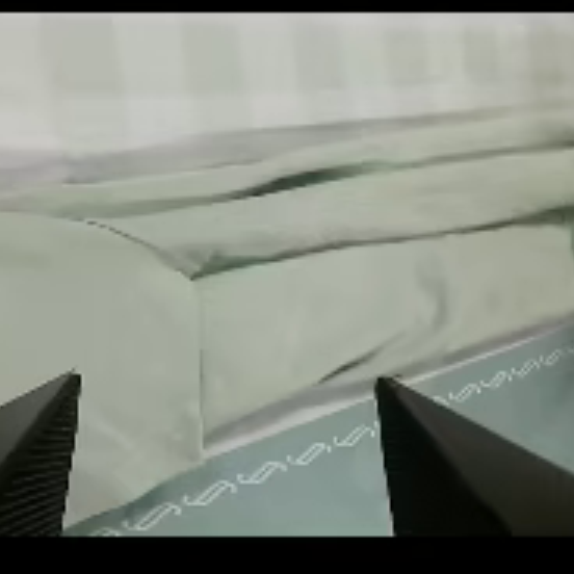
From the lens, the spot at (544, 85) is about 590 millimetres away.
The spot at (272, 210) is at a depth of 426 millimetres.
The estimated depth of the spot at (241, 223) from the camera is 411 millimetres.
The depth of the spot at (335, 48) is 463 millimetres.
The distance between the lens and the spot at (32, 379) is 338 millimetres.
